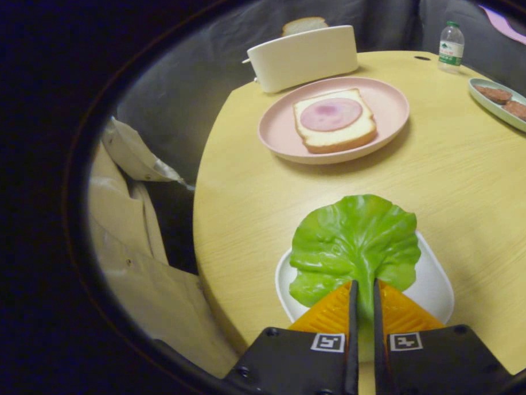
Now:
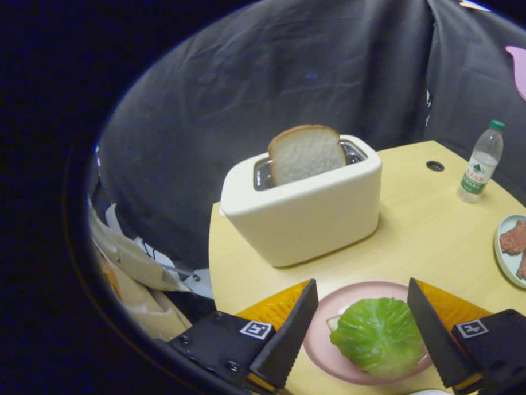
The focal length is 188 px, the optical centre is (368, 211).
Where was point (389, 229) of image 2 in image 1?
[368, 77]
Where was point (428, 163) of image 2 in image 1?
[416, 57]
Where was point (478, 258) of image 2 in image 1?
[451, 96]
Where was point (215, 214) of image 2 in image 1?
[233, 97]
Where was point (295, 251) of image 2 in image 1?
[285, 79]
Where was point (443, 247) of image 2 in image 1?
[415, 86]
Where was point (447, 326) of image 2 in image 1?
on the gripper
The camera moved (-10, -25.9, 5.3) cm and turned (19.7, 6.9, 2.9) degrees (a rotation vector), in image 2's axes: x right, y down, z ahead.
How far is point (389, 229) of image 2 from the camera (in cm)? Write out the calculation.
In image 1: (368, 77)
Lens distortion: too large to triangulate
Depth: about 36.4 cm
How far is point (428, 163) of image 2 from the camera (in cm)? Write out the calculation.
In image 1: (416, 57)
Lens distortion: too large to triangulate
Depth: about 52.2 cm
